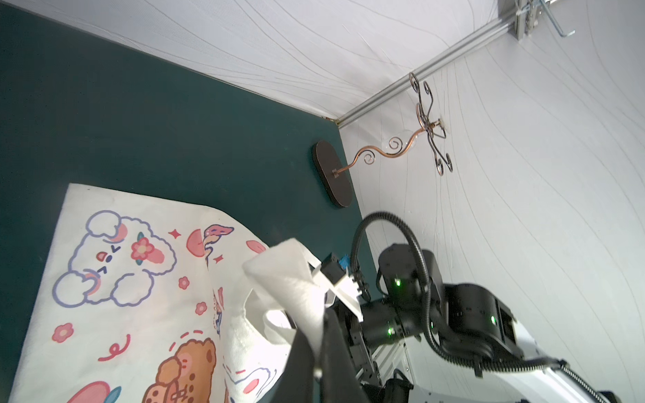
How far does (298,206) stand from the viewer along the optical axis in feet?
1.982

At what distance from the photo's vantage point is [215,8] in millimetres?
381

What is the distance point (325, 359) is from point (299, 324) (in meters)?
0.017

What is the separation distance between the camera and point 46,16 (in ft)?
1.026

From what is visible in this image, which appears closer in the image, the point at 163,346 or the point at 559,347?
the point at 163,346

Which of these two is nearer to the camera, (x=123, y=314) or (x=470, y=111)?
(x=123, y=314)

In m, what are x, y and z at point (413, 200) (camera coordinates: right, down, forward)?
(0.304, -0.004, 0.785)

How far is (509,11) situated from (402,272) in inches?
27.86

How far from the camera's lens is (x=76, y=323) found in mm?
266

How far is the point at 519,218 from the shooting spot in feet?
2.015

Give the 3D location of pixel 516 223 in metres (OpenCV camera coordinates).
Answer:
(0.505, 0.052, 0.619)

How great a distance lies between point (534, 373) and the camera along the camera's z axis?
0.290m

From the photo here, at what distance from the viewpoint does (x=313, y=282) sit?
0.312 feet

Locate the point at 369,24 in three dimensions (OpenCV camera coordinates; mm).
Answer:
(103, -370, 503)

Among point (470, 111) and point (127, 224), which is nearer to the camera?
point (127, 224)

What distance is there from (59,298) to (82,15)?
14.88 inches

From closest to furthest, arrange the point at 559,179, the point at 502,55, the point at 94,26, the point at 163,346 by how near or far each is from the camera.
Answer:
the point at 163,346 → the point at 94,26 → the point at 559,179 → the point at 502,55

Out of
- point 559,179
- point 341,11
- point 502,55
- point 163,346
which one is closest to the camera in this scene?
point 163,346

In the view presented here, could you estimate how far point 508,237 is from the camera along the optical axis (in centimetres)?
63.2

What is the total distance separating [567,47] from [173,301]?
94.7 cm

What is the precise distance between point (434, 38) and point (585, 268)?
0.632 m

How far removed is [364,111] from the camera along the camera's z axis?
85.2 cm

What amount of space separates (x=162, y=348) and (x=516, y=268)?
79.0 cm
